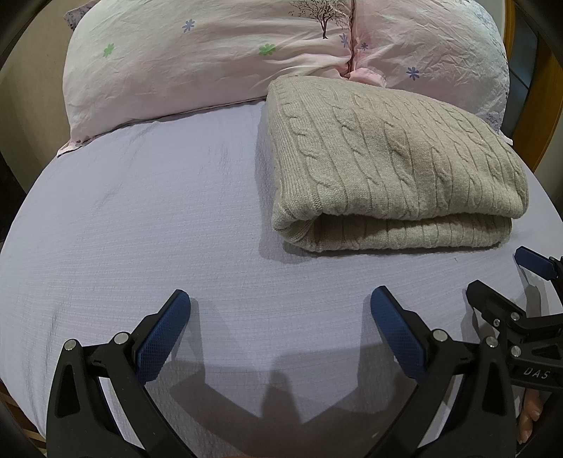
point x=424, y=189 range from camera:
0.112 m
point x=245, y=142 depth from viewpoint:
0.201 m
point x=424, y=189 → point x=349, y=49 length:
0.294 m
